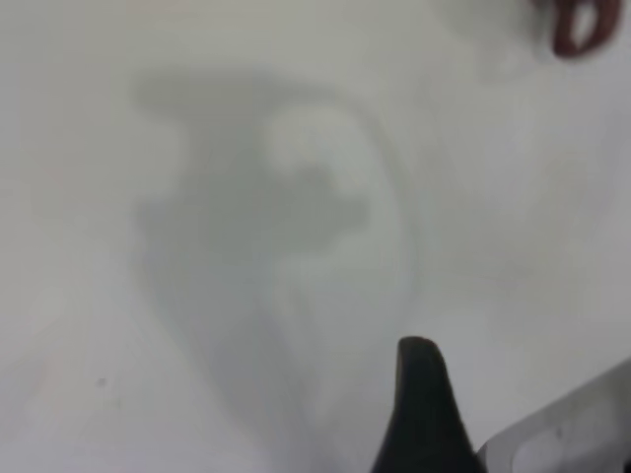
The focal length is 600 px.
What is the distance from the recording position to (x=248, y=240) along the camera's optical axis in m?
0.44

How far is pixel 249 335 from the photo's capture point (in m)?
0.46

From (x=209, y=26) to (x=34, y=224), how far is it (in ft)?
0.60

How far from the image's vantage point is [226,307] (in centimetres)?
44.9

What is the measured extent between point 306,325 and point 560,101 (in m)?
0.24

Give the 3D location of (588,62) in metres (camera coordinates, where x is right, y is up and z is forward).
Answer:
(0.184, 0.126, 0.423)

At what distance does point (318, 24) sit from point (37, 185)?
0.22 metres

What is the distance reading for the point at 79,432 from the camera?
466mm

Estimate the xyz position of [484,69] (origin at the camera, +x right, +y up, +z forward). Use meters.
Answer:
(0.112, 0.120, 0.419)

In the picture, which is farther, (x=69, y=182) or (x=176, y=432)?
(x=176, y=432)

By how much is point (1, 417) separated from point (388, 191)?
0.34 metres

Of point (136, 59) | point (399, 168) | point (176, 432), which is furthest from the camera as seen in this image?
point (176, 432)

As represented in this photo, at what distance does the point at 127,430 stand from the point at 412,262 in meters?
0.25

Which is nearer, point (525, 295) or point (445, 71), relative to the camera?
point (445, 71)

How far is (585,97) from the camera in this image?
1.407 ft

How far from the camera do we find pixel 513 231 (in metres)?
0.45

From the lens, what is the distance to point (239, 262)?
1.448 feet

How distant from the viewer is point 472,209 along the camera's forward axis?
443mm

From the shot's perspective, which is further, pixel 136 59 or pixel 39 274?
pixel 39 274

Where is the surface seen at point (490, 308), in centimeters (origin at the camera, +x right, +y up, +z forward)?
(12.8, -5.0, 46.3)

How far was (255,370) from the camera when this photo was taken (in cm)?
46.3

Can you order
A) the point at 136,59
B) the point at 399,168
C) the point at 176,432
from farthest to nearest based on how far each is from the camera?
the point at 176,432
the point at 399,168
the point at 136,59

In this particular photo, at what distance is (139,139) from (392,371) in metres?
0.26
